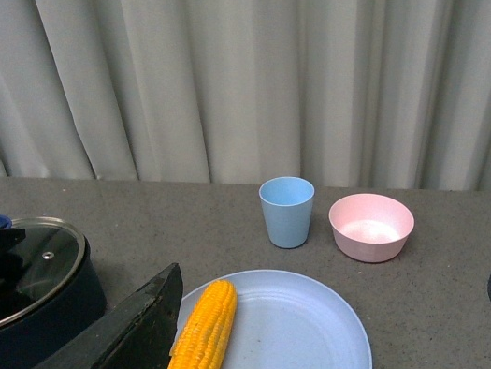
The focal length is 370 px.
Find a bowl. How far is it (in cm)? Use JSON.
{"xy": [373, 226], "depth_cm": 57.5}
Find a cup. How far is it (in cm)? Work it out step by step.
Position in the image: (285, 196)
Edge pixels: (286, 177), (286, 247)
Span in pixels = 247 - 177 = 70 px
Real span ≈ 10.3 cm
Depth = focal length · real span / span in pixels = 370 · 10.3 / 70 = 54.4 cm
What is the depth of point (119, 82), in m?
0.633
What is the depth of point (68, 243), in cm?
43.6
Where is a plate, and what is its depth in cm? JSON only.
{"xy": [298, 350], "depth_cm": 38.8}
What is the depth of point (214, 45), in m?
0.582
